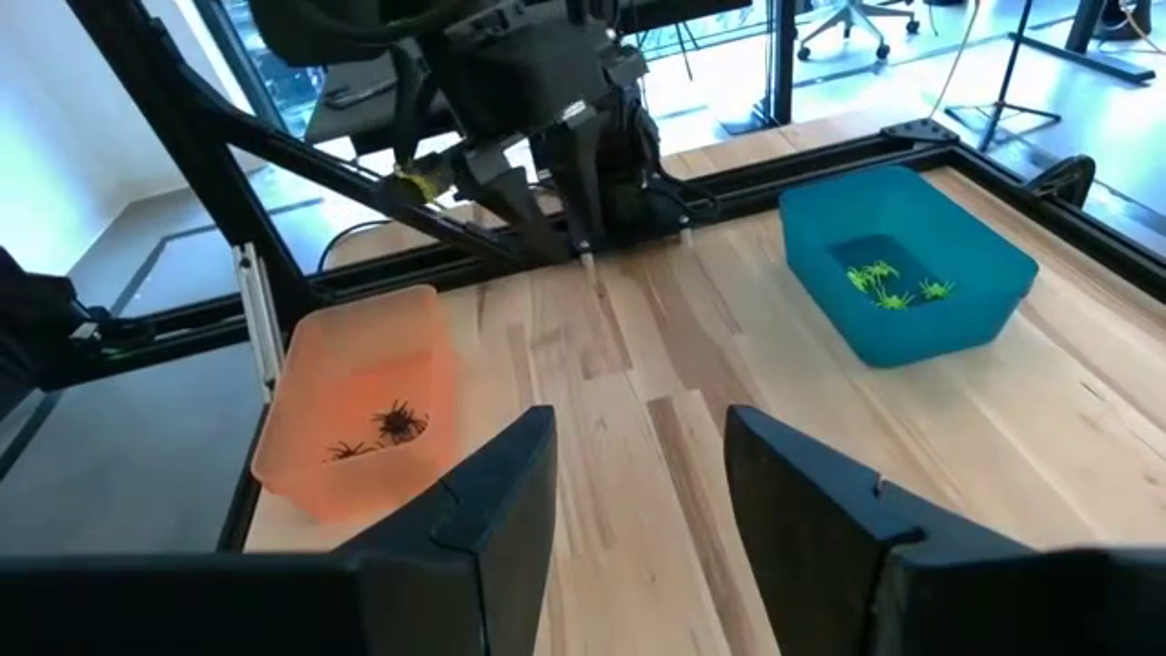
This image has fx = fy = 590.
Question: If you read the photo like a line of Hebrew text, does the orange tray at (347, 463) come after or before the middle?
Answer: After.

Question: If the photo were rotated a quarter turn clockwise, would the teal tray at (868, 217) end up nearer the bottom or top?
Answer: Bottom.

